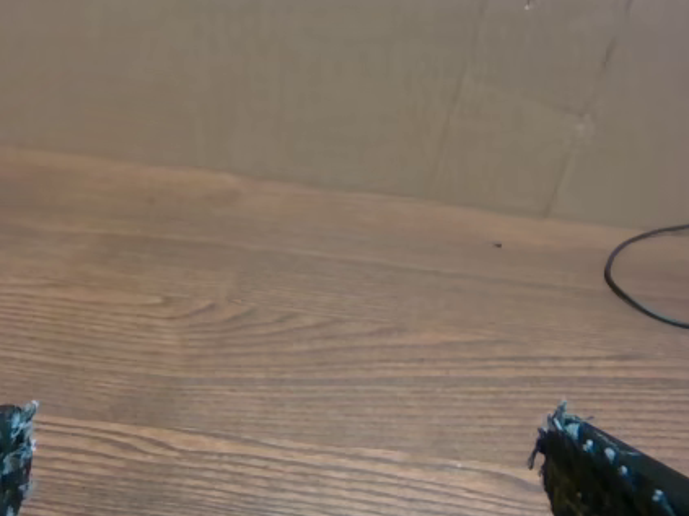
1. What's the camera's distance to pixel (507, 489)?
about 30.3 centimeters
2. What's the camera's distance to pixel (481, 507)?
about 29.0 centimeters
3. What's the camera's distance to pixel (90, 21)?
about 52.7 centimeters
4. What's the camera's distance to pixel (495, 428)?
about 34.0 centimeters
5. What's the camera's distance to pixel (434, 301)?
about 45.2 centimeters
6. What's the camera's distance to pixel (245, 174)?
about 61.2 centimeters
